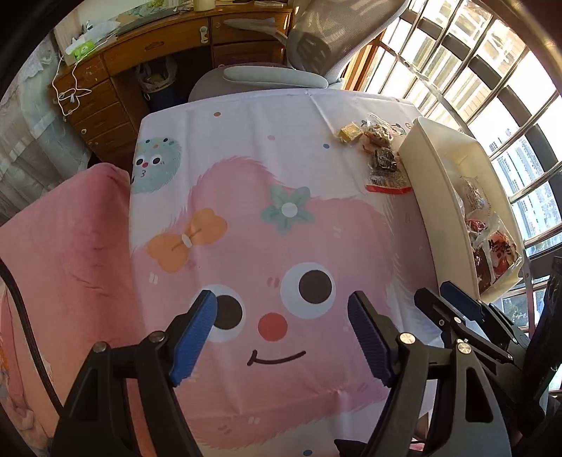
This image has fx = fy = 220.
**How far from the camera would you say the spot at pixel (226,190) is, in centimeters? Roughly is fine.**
28 cm

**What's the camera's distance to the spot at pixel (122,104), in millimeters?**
715 mm

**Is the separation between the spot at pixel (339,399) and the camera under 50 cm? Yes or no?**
yes

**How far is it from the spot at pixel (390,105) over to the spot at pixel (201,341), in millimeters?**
572 mm

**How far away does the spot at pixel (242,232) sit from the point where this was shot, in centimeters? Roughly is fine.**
27 cm

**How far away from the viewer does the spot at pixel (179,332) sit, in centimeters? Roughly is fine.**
8 cm

